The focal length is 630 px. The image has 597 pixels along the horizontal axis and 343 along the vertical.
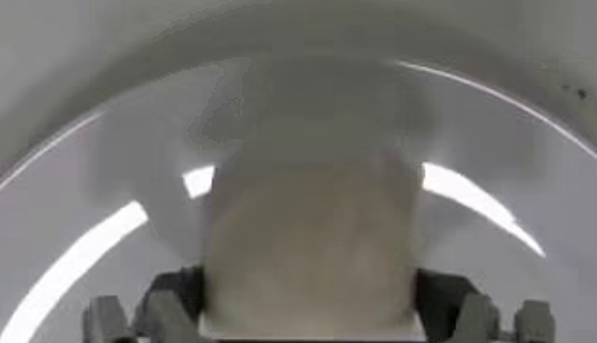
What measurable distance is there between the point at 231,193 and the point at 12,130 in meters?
0.09

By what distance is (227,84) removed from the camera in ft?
0.69

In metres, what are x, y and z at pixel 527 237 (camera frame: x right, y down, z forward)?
(0.087, 0.025, 0.243)

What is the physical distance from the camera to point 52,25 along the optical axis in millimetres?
230

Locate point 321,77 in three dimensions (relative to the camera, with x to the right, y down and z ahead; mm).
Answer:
(8, -33, 217)

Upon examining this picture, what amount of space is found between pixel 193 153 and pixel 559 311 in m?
0.15

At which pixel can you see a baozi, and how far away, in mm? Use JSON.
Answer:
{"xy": [306, 242], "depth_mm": 236}

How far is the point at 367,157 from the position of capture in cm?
22.9

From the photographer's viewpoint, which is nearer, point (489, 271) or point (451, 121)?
point (451, 121)

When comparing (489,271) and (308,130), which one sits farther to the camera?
(489,271)

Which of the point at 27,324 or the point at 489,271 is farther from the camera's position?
the point at 489,271

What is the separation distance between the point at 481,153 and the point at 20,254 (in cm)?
16.9

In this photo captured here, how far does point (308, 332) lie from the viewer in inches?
9.08

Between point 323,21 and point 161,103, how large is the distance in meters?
0.07

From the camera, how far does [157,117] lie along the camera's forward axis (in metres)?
0.21

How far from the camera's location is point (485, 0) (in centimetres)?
24.4

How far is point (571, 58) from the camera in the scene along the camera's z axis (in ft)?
0.82

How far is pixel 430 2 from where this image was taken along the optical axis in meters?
0.24
